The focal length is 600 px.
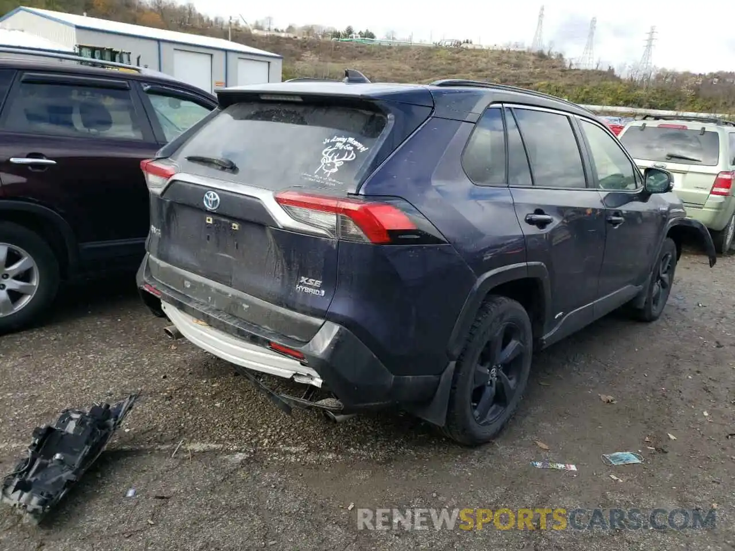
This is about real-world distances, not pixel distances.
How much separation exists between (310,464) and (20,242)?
2.60m

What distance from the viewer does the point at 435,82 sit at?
3.01 m

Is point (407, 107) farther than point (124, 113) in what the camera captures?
No

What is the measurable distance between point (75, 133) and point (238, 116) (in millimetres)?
1854

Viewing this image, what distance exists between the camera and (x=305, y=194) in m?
2.47

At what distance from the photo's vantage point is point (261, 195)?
8.51 ft

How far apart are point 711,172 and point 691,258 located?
3.92 feet

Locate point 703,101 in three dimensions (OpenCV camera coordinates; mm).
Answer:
(23537, -12201, 41719)

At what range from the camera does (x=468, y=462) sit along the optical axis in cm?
305

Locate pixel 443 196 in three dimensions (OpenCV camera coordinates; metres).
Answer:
(0.34, -0.35, 2.65)

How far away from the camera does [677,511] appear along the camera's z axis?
280cm

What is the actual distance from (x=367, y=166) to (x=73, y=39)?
26.5 m

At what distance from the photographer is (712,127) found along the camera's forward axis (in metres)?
8.34

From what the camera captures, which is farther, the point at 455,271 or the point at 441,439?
the point at 441,439

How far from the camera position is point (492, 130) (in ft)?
10.1

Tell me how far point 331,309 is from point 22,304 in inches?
109

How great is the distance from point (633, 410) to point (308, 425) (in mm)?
2080

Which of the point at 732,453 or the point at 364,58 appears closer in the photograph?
the point at 732,453

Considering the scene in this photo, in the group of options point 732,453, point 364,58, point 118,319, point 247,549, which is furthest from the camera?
point 364,58

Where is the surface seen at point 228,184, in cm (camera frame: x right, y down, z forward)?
(-65, -42, 276)

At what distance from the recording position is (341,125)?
267cm

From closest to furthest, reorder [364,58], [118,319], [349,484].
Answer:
[349,484], [118,319], [364,58]

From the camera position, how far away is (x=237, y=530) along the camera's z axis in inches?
96.2
